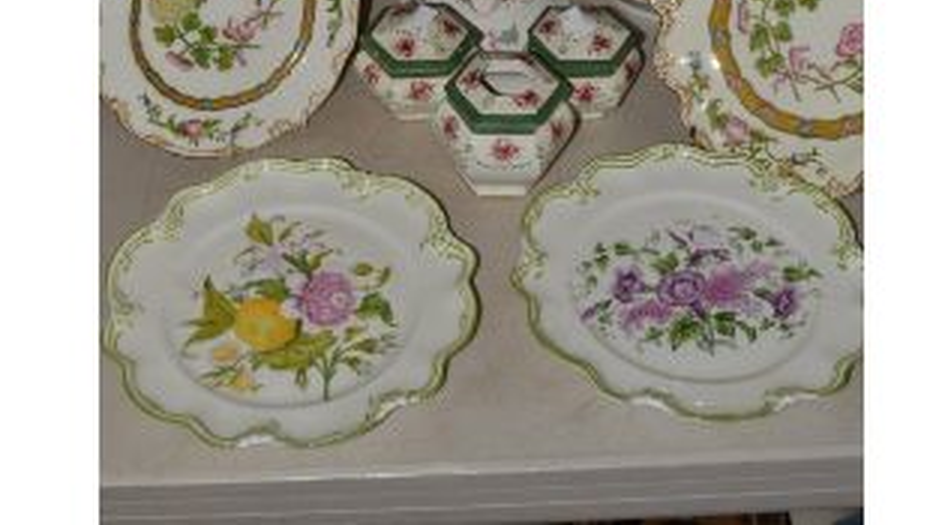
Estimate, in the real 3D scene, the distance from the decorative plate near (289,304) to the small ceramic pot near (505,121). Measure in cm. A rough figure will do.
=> 19 cm
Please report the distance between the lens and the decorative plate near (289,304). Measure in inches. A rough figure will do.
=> 55 in
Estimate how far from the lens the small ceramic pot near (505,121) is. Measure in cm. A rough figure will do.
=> 148 cm
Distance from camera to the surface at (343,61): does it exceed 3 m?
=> no
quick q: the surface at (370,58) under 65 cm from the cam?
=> no
